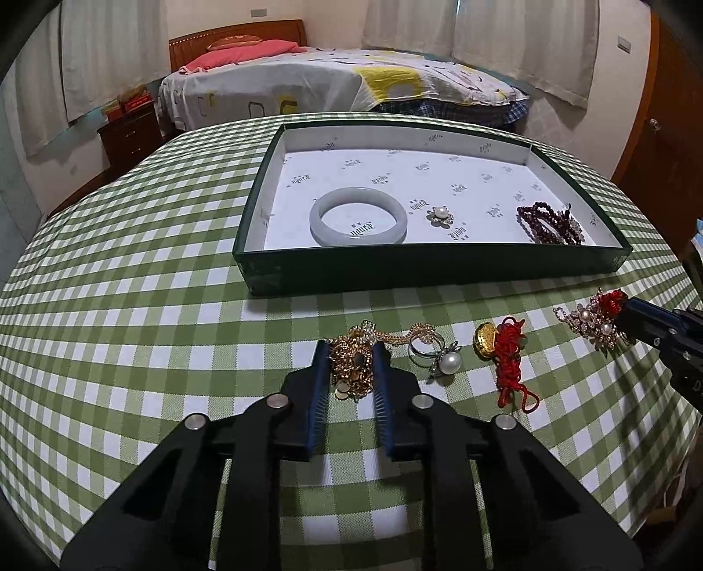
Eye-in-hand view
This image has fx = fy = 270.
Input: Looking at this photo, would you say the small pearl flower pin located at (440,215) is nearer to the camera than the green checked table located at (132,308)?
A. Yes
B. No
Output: B. No
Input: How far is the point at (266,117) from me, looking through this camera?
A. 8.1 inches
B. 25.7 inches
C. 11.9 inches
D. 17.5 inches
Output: D. 17.5 inches
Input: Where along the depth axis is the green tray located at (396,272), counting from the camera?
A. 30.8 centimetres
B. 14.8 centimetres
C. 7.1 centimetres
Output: B. 14.8 centimetres
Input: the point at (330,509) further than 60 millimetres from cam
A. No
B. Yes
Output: B. Yes
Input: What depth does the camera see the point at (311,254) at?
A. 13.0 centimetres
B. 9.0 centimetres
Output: A. 13.0 centimetres
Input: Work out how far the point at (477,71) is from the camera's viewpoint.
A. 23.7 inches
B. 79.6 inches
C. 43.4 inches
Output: C. 43.4 inches
